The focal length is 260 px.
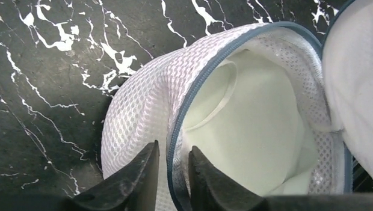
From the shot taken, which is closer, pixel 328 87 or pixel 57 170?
pixel 328 87

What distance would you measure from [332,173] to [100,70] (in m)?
0.195

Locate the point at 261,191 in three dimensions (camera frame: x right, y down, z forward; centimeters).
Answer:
(5.6, 6.4, 19.4)

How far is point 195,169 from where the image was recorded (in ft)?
0.337

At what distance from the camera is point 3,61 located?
7.52 inches

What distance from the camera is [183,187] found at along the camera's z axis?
132 millimetres

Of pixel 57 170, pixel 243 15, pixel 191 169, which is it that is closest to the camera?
pixel 191 169

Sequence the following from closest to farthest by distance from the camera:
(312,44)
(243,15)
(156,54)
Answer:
(312,44), (156,54), (243,15)

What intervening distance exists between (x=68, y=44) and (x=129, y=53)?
1.97 inches

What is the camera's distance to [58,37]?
0.680 ft

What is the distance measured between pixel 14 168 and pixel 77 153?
0.048 meters

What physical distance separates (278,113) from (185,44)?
11.4 centimetres

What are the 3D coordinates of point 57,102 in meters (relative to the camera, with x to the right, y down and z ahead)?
(-0.106, -0.002, 0.208)

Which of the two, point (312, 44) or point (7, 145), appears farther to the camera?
point (7, 145)

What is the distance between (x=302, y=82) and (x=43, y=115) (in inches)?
7.77

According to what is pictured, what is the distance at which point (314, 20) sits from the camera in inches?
12.94

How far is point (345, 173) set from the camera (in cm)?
17.7

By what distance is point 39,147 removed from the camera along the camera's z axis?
0.204 metres

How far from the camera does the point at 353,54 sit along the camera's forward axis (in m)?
0.147

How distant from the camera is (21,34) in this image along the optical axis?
196mm

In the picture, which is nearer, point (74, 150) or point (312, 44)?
point (312, 44)

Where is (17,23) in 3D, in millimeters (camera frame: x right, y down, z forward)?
(-130, -63, 195)

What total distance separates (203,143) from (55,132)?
0.397ft
